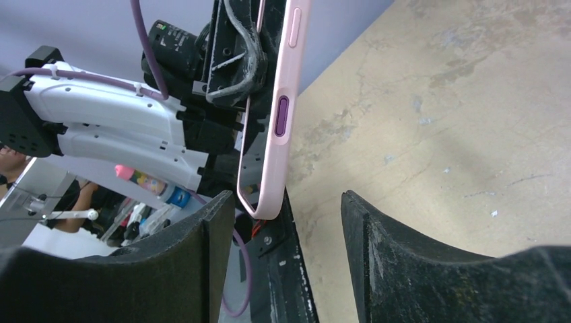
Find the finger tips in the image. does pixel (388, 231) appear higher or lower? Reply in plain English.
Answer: In the image, pixel (388, 231) appears lower than the finger tips.
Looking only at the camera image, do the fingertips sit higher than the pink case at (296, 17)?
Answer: No.
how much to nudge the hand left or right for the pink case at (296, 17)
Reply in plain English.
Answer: 0.004 meters to the right.
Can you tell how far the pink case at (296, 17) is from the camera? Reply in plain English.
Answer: Depth: 0.131 meters.
